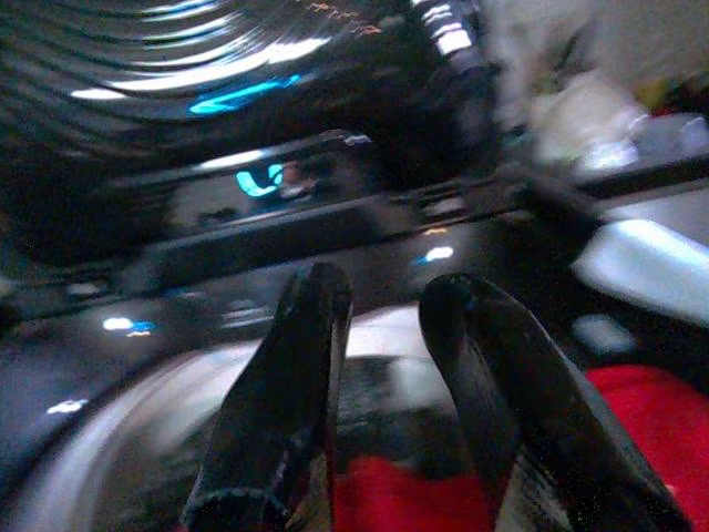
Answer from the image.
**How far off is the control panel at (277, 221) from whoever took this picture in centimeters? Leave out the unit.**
41.8

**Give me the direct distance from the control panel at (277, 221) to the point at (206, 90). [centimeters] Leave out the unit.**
12.6

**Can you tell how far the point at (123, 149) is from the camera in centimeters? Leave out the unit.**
37.7

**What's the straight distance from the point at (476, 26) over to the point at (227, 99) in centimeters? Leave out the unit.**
22.9

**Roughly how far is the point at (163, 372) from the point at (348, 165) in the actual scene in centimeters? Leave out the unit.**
27.9

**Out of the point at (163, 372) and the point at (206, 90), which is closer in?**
point at (206, 90)

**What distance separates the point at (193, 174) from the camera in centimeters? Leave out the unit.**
39.4

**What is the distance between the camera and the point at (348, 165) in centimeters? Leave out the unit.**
40.7

